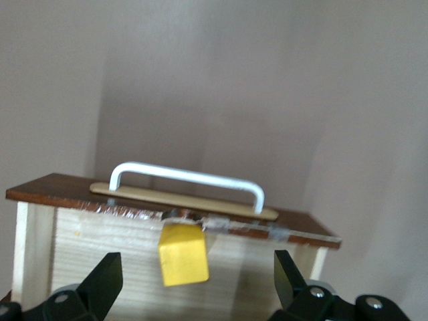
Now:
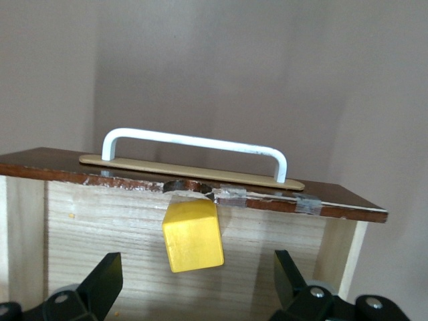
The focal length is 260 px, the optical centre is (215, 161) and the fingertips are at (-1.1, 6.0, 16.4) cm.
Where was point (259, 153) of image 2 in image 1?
[240, 189]
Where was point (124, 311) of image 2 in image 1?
[118, 318]
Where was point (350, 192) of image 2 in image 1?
[314, 222]
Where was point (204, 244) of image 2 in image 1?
[192, 262]
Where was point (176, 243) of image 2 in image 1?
[169, 262]
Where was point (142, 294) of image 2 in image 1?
[136, 304]
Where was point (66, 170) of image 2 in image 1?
[81, 200]
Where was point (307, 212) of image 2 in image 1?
[278, 239]
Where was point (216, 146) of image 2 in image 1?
[205, 182]
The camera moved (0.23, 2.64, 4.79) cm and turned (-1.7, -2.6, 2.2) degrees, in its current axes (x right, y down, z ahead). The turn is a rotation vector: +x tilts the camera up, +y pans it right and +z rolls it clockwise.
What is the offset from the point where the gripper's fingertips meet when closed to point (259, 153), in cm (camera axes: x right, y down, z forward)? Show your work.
Match in image 1: (240, 189)
Lens distortion: small
Without the rotation = (240, 189) rotated by (1.7, 2.6, -2.2) degrees = (253, 180)
Disparity in y = 180 - 153 = 27 px
Pixels from centre = 180 - 161 = 19 px
Depth = (focal length * move down - pixels from centre * move ahead) / disparity = (260 * 2.64 - 19 * 4.79) / 27 = (686.4 - 91.01) / 27 = 595.39 / 27 = 22.1 cm
Right of the camera = (x - centre x) * depth / focal length = (259 - 215) * 22.1 / 260 = 3.7 cm
Down from the camera = (y - centre y) * depth / focal length = (153 - 161) * 22.1 / 260 = -0.7 cm
From the fingertips = (right, down, depth) - fingertips = (3.7, -0.7, 22.1) - (-1.1, 6.0, 16.4) = (4.8, -6.7, 5.7) cm
Between the fingers? no
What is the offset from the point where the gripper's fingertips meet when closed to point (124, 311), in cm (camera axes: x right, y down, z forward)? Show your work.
Match in image 1: (118, 318)
Lens distortion: small
Without the rotation = (118, 318) rotated by (1.7, 2.6, -2.2) degrees = (138, 309)
Disparity in x = 138 - 124 = 14 px
Pixels from centre = 138 - 215 = -77 px
Depth = (focal length * move right - pixels from centre * move ahead) / disparity = (260 * 0.23 - (-77) * 4.79) / 14 = (59.8 - (-368.83)) / 14 = 428.63 / 14 = 30.6 cm
Right of the camera ≈ -10.9 cm
Down from the camera ≈ 17.9 cm
From the fingertips = (right, down, depth) - fingertips = (-10.9, 17.9, 30.6) - (-1.1, 6.0, 16.4) = (-9.8, 11.9, 14.2) cm
Between the fingers? no
